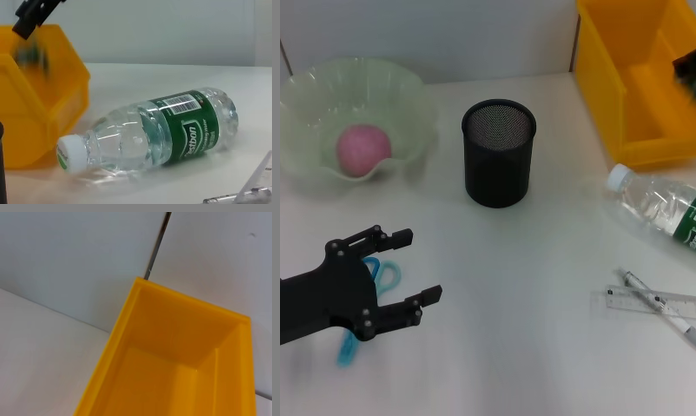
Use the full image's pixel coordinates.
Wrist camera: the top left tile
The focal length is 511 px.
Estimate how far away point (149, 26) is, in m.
0.85
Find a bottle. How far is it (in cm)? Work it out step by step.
Position in the image: (157, 129)
Endpoints: (58, 159), (236, 111)
Span in pixels = sqrt((236 - 58)^2 + (159 - 111)^2) = 184 px
Physical span: about 17.9 cm
Distance = focal length * physical span / span in pixels = 511 * 17.9 / 184 = 49.7 cm
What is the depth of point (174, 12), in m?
0.83
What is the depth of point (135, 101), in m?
0.67
